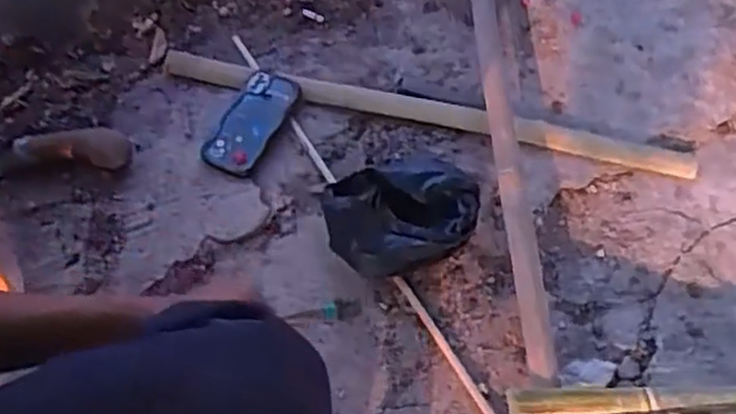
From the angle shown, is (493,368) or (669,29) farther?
(669,29)

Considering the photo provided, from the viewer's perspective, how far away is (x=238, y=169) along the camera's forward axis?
1.053m

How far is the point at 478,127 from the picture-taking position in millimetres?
1100

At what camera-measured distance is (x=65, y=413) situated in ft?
1.599

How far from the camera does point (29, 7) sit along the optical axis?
1.163m

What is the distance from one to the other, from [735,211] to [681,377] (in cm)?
27.2

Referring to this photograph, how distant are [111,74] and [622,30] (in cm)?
80.8

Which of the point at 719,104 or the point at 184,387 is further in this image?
the point at 719,104

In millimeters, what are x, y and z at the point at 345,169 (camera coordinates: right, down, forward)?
(-32, -55, 1085)

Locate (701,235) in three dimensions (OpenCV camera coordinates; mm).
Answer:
(453, 39, 1016)

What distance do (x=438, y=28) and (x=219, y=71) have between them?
35.7 cm

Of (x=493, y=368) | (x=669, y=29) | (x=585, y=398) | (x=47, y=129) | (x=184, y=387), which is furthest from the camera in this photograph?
(x=669, y=29)

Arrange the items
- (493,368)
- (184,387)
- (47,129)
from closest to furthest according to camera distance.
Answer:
(184,387)
(493,368)
(47,129)

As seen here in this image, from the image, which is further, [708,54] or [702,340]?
[708,54]

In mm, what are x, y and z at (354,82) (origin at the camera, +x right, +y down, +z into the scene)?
(-22, -197, 1188)

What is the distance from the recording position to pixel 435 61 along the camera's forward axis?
117.5 cm

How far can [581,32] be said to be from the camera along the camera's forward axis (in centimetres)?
121.8

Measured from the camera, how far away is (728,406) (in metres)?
0.831

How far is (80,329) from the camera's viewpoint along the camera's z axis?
0.599m

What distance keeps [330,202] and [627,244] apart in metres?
0.407

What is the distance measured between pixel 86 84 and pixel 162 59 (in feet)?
0.392

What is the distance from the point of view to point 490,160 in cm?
108.2
